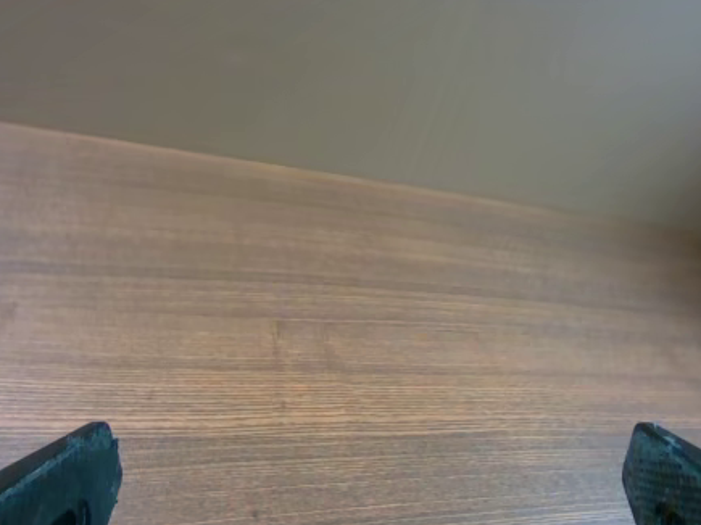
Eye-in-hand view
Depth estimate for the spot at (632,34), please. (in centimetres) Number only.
60.0

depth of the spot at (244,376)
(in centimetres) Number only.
33.1

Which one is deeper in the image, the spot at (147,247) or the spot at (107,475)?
spot at (147,247)

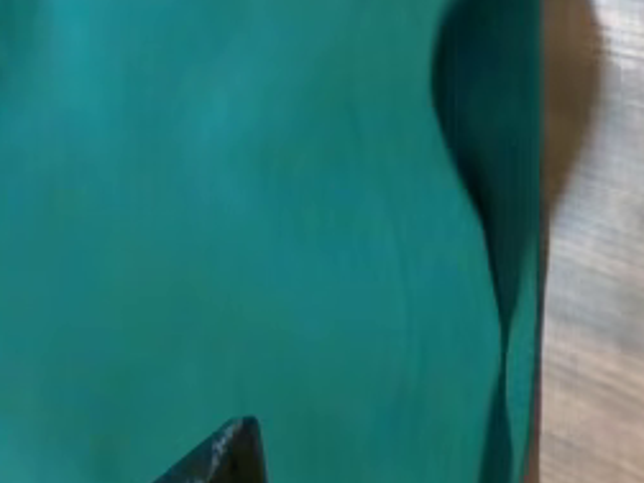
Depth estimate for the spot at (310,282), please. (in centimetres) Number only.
19.5

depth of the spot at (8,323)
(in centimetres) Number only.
24.4

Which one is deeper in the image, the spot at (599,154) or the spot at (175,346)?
spot at (175,346)

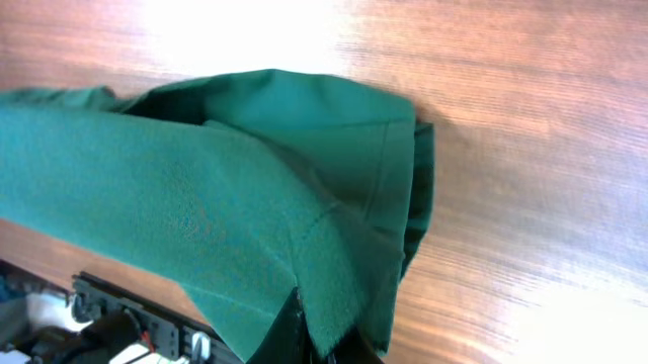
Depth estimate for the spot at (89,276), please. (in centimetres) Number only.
57.3

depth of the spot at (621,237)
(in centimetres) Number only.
28.3

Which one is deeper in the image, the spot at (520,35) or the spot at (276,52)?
spot at (276,52)

